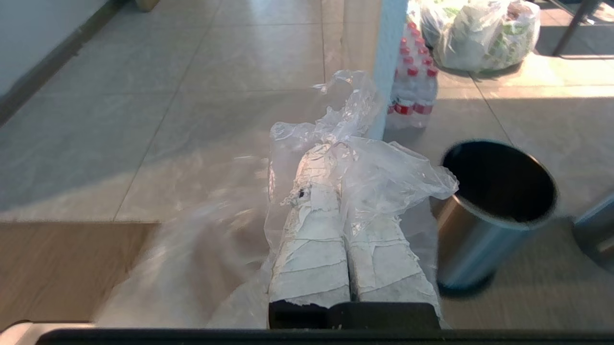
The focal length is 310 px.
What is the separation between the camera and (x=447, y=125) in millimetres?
1081

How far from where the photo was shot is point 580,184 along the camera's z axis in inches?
35.51

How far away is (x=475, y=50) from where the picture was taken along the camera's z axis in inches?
47.74

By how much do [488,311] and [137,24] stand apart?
6.668 feet

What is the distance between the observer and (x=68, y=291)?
28.72 inches

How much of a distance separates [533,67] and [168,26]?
1.80 m

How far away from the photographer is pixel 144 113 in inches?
46.07

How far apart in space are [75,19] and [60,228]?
47.91 inches

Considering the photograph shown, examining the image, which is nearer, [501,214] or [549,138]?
[501,214]

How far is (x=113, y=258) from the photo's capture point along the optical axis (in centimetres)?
78.2

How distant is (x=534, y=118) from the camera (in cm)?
109.7

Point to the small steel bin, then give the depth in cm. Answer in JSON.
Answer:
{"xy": [479, 239], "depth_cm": 52.6}

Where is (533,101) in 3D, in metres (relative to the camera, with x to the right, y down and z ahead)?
(0.856, -0.275, 1.160)

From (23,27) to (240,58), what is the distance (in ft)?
2.83

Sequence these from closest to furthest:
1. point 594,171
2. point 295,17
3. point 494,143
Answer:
point 494,143 → point 594,171 → point 295,17

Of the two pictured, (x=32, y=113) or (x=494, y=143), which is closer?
(x=494, y=143)

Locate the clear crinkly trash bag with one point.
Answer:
(389, 177)

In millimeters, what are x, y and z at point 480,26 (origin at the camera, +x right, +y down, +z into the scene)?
(667, -568, 1177)

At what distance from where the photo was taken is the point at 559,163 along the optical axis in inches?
37.64
